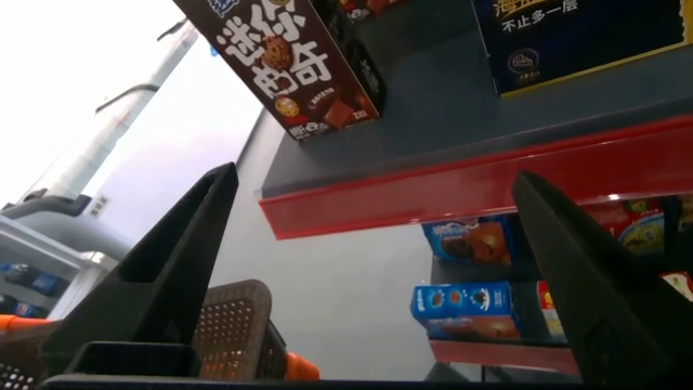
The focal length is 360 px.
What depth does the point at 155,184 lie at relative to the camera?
178.1 cm

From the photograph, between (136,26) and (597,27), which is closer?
(597,27)

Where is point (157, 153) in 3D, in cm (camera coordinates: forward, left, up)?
(183.1, 97.3, 24.6)

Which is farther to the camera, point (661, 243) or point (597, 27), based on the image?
point (661, 243)

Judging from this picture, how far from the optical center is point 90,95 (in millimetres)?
2003

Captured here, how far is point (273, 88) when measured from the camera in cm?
28.0

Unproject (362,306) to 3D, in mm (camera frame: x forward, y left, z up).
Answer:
(1189, -56, -352)

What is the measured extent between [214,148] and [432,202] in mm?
2080

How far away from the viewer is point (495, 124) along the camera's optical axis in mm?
221

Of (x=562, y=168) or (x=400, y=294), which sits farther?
(x=400, y=294)

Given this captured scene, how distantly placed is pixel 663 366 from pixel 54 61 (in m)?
2.580

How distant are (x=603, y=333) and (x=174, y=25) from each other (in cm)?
292.1

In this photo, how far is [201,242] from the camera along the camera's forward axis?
0.102 metres

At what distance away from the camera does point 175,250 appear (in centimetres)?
9.0

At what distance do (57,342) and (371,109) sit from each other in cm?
24.5

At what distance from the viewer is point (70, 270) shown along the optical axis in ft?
4.676

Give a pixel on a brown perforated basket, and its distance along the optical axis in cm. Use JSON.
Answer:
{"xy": [234, 324], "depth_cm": 34.4}

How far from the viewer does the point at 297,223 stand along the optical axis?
0.985 ft
